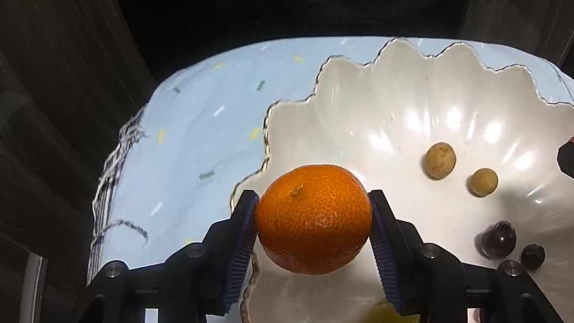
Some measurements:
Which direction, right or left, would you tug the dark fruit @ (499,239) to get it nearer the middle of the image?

left

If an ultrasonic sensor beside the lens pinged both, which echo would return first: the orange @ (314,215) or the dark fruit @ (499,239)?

the orange

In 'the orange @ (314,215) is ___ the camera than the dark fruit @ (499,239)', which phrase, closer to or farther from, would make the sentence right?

closer to

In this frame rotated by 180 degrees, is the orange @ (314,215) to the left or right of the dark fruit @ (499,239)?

right

